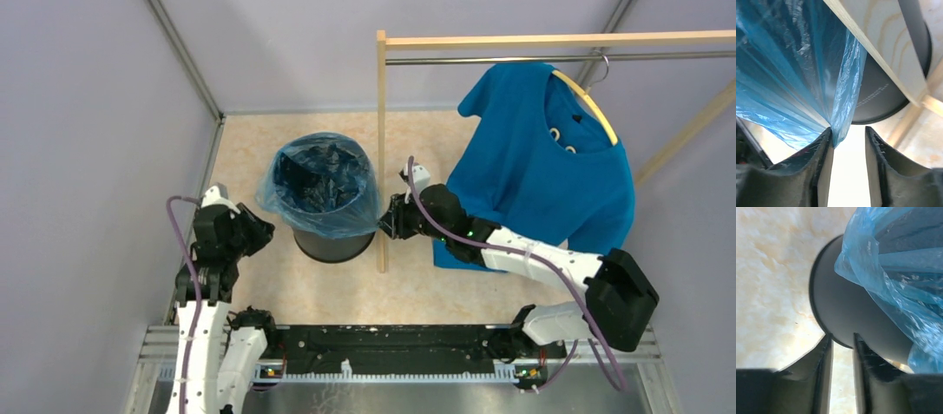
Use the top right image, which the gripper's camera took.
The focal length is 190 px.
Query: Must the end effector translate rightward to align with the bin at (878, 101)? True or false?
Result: True.
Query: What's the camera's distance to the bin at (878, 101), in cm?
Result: The distance between the lens and the bin at (878, 101) is 23.3 cm.
